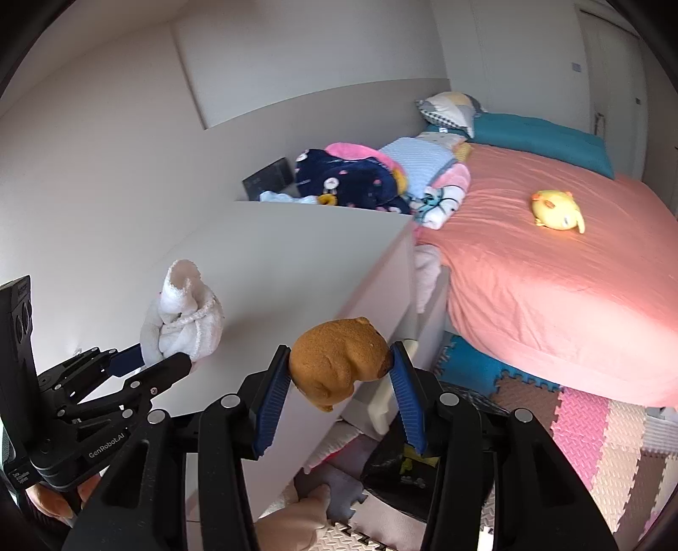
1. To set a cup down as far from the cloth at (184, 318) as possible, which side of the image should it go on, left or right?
right
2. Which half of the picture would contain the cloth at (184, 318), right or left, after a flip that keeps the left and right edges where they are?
left
